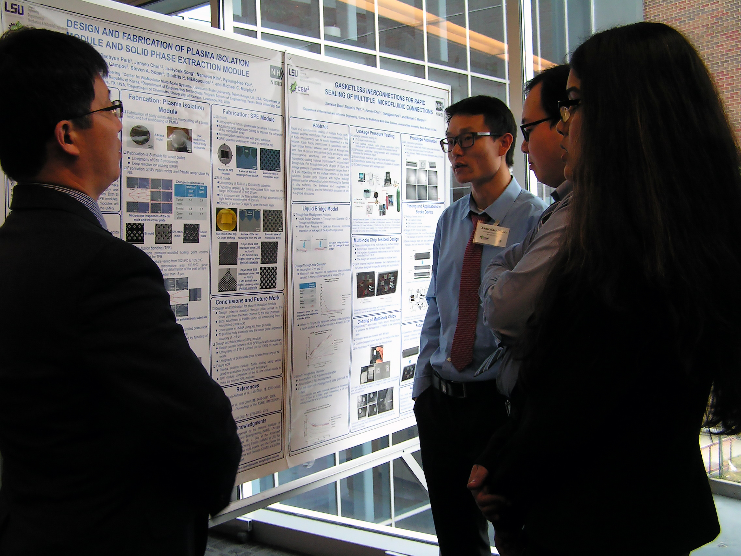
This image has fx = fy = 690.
I'd like to know the distance between the research poster at x=356, y=247 and the man wearing glasses at x=524, y=257. [m] Answer in JSON. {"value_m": 0.69}
Hey, which is nearer the camera, the man wearing glasses at x=524, y=257 or the black eyeglasses at x=464, y=140? Answer in JSON. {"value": "man wearing glasses"}
Checking: how far is the point at x=393, y=392 from my camera right now? [m] Answer in JSON. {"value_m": 1.93}
If I drew a straight line from the black eyeglasses at x=464, y=140 to the point at x=540, y=368, how long would it be? [m] Answer in JSON. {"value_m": 0.90}
